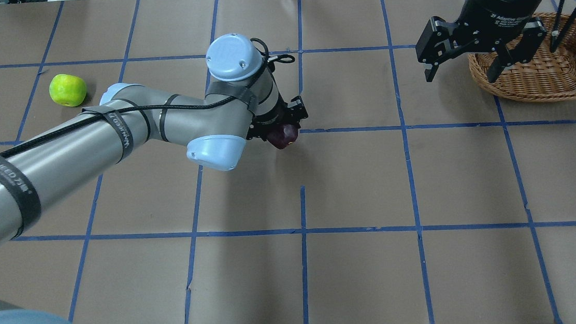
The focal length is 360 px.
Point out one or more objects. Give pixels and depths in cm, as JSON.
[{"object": "green apple", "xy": [70, 90], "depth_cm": 90.0}]
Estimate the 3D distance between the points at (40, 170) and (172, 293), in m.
0.484
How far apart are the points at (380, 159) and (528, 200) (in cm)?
32.4
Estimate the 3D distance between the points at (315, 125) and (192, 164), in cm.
31.2
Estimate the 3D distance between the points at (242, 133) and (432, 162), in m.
0.504
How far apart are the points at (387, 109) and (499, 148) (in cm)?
26.9
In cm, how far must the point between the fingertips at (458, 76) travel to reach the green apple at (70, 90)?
87.9
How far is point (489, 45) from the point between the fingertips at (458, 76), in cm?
8.0
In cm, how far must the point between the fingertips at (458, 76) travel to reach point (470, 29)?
10.8
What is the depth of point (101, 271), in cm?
77.2
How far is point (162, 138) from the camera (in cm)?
54.5
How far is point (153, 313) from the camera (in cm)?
73.6
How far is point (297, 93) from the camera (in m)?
0.932
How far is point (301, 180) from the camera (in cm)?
83.3
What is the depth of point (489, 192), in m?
0.799
